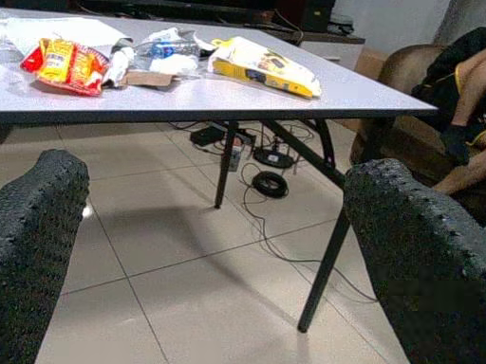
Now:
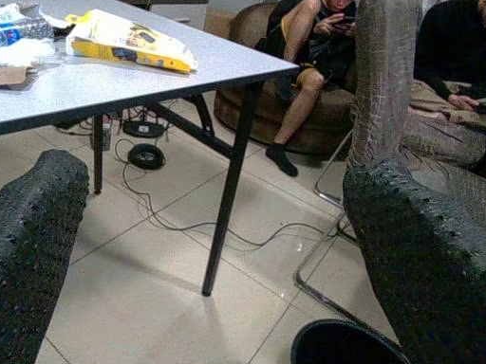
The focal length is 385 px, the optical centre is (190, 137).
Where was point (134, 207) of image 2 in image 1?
[248, 228]
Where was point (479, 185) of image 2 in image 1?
out of view
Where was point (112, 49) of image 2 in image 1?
[245, 70]
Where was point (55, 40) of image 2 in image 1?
[201, 59]
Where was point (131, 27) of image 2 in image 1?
[265, 53]
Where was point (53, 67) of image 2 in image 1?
[194, 79]
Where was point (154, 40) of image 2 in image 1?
[283, 66]
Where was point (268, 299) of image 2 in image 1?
[372, 359]
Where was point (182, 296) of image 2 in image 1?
[276, 324]
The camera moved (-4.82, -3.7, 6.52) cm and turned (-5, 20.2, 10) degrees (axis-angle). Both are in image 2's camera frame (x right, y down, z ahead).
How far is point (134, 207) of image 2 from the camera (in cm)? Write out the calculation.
In image 1: (248, 228)
Lens distortion: small
Without the rotation = (248, 228) rotated by (5, -20.2, -10) degrees = (124, 194)
Parallax in y = 194 - 207 = -13 px
Pixels from centre = 194 - 137 = 57 px
Depth = (focal length * move down - pixels from centre * move ahead) / parallax = (385 * (-3.7) - 57 * 6.52) / (-13) = (-1424.5 - 371.64) / (-13) = -1796.14 / (-13) = 138.2 cm
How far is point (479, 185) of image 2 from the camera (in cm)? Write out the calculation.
In image 1: out of view, so can't triangulate
Depth by eye: about 116.4 cm
